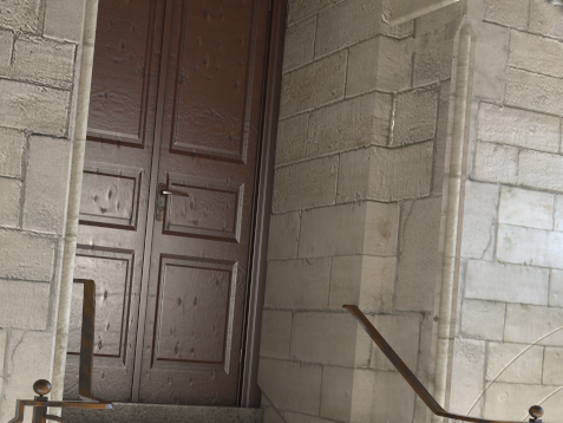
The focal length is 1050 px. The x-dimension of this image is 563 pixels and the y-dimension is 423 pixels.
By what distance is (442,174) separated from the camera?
3609mm

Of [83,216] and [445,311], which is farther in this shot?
[83,216]

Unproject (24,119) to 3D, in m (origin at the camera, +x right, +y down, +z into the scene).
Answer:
(-0.71, -0.25, 2.88)

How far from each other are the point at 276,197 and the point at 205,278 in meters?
0.46

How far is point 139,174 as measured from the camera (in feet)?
14.1

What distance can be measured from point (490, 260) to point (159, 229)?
4.64 ft

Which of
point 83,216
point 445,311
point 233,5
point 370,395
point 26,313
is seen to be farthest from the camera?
point 233,5

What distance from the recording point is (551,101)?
3.77 meters

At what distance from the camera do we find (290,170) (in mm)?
4411

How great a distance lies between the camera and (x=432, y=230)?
3.61 m

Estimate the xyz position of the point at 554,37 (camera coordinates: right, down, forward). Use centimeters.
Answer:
(96, -61, 379)

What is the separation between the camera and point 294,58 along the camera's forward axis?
14.8 feet

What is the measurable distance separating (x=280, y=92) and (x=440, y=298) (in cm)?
143

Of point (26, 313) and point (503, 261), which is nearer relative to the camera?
point (26, 313)

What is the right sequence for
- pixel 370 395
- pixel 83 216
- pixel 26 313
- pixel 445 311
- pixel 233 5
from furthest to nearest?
pixel 233 5
pixel 83 216
pixel 370 395
pixel 445 311
pixel 26 313

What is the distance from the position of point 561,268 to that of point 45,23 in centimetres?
198

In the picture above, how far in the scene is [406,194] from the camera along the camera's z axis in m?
3.78

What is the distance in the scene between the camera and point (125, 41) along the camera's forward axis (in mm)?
4304

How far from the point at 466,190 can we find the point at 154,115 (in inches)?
56.0

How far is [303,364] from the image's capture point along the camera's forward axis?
13.5 ft

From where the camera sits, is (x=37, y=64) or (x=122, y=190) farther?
(x=122, y=190)

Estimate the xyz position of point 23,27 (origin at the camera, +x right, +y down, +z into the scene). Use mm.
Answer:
(-714, -506, 2896)

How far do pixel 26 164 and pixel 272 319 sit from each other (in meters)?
1.76
